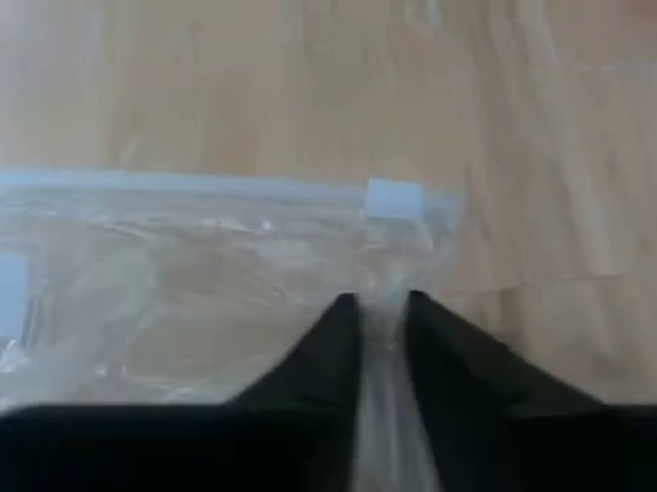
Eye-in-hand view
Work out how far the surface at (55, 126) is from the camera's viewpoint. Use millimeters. 112 mm
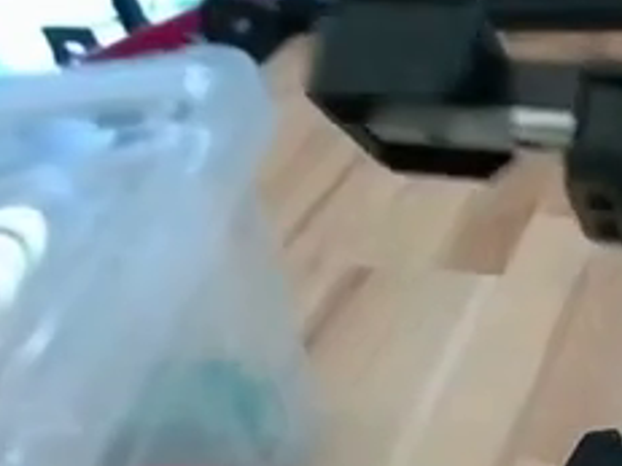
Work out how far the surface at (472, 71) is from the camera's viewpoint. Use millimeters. 169 mm
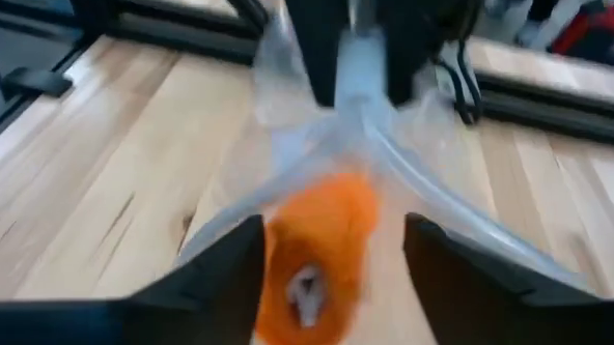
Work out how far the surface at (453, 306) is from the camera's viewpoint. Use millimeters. 77 mm
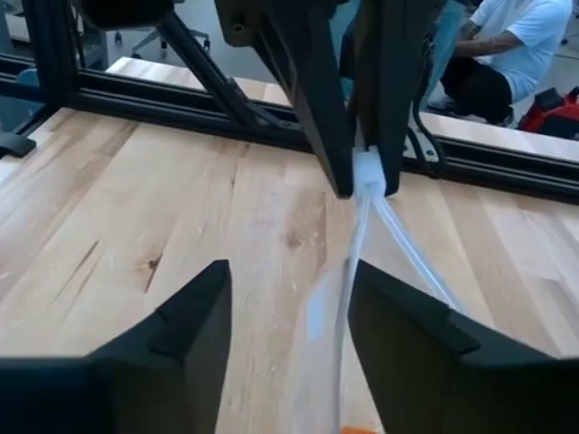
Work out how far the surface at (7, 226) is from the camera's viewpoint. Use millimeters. 290 mm
